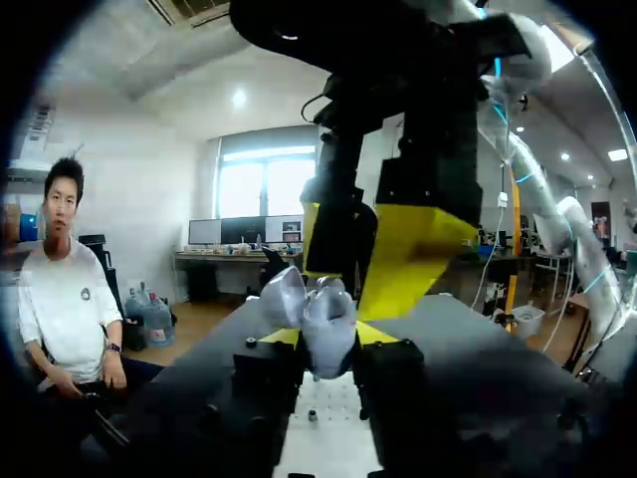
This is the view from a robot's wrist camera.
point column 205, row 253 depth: 88.7 in
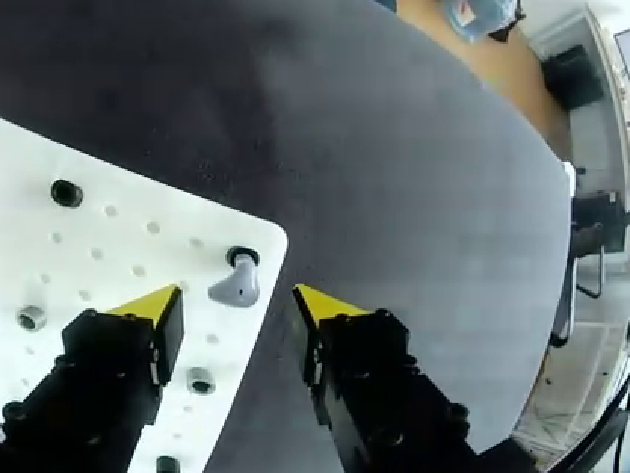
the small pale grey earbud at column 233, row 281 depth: 4.3 in
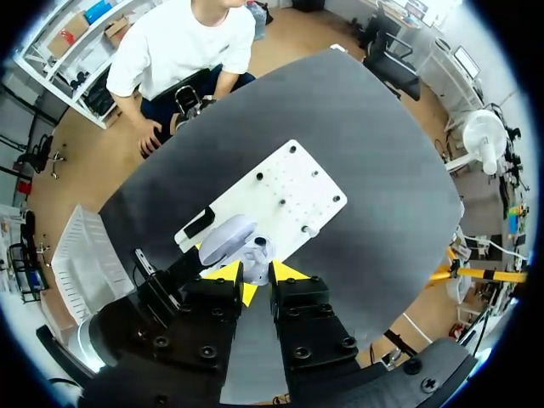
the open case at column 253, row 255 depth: 4.6 in
